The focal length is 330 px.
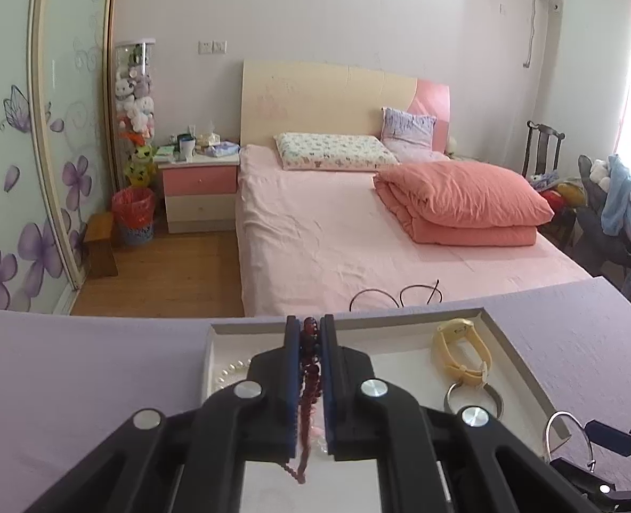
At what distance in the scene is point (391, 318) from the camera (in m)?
0.35

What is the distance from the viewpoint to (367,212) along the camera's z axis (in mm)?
1361

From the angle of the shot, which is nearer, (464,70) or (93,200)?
(93,200)

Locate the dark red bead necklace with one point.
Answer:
[309,378]

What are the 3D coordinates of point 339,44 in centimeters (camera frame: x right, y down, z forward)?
(16.2, -136.0, 178.8)

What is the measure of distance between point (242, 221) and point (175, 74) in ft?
3.72

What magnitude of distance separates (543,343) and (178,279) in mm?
1519

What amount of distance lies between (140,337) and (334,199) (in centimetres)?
118.7

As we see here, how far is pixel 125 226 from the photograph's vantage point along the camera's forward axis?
1.60 m

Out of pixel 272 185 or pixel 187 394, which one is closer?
pixel 187 394

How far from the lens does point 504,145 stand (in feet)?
8.13

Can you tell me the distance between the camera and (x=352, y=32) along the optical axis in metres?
1.75

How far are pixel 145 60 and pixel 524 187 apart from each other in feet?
6.76

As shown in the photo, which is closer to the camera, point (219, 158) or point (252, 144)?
point (219, 158)

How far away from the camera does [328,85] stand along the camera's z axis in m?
1.87

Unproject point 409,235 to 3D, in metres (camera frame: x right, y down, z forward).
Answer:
(0.363, -0.080, 1.229)

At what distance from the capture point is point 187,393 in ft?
0.89

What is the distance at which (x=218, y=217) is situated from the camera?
1.87m
